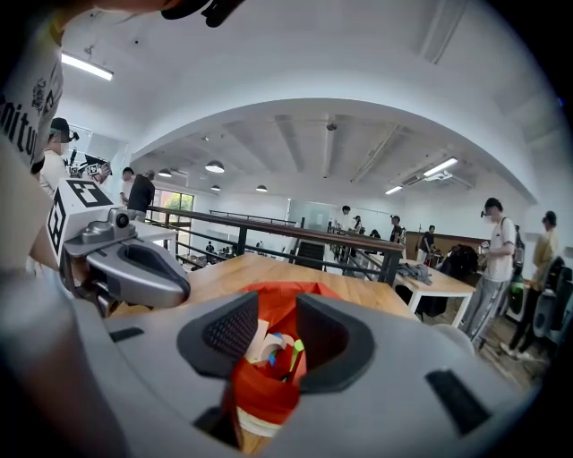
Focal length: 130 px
Along the camera's viewing axis, pixel 278,186 is 6.29m out.
Along the camera's viewing axis, pixel 372,133 is 2.54m out.
Relative to the camera, pixel 317,139 sits at a depth of 3.47m.
When pixel 327,185 and pixel 319,261 are compared by camera distance, the farther is pixel 327,185.
Of pixel 361,269 and pixel 225,186, the camera is closer to pixel 361,269.
Pixel 361,269 and pixel 317,139 sit about 3.91m from each other.
